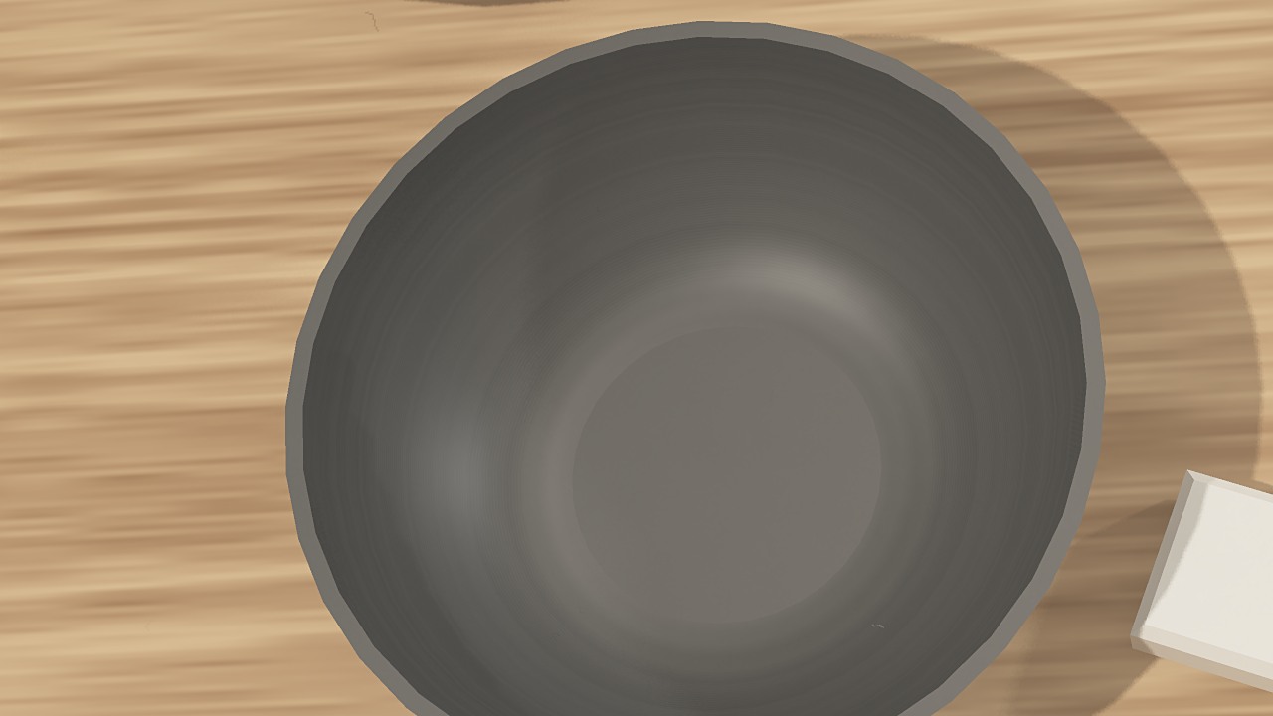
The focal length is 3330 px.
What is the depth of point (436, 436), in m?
0.575
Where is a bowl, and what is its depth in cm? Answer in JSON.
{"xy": [696, 390], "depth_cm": 58.1}
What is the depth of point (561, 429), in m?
0.583
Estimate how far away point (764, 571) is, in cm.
56.7
